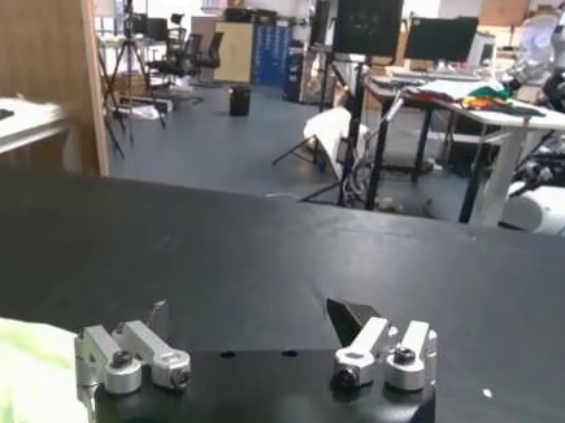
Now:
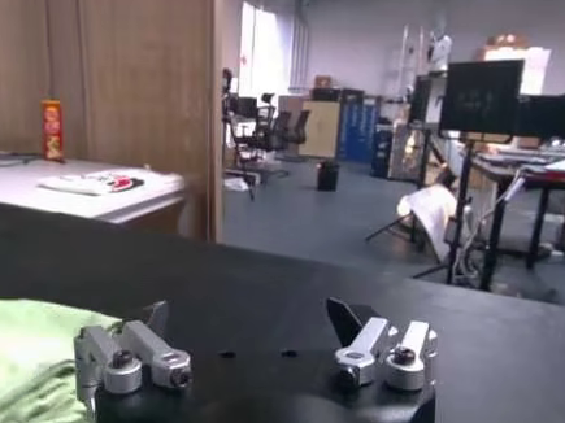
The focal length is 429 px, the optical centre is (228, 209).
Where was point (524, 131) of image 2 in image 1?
[415, 54]
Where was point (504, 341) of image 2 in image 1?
[308, 245]
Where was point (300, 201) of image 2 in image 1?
[213, 128]
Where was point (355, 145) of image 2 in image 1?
[268, 69]
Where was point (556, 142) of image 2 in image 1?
[441, 64]
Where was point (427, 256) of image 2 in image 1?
[329, 176]
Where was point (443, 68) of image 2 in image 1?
out of view
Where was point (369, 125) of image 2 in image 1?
[282, 48]
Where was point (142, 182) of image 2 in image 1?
[12, 113]
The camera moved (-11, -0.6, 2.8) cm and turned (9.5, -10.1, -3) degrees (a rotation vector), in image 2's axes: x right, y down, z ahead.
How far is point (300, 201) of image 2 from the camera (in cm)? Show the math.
Match in image 1: (213, 128)
Lens distortion: small
Without the rotation = (213, 128) rotated by (-9.5, 10.1, 3) degrees = (291, 201)
Parallax in x = 291 − 300 = -9 px, too small to triangulate
Depth by eye ≈ 458.3 cm
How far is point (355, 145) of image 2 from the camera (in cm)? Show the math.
Match in image 1: (268, 69)
Lens distortion: small
Without the rotation = (268, 69) rotated by (-9.5, 10.1, 3) degrees = (349, 145)
Parallax in x = 349 − 355 = -6 px, too small to triangulate
Depth by eye ≈ 709.3 cm
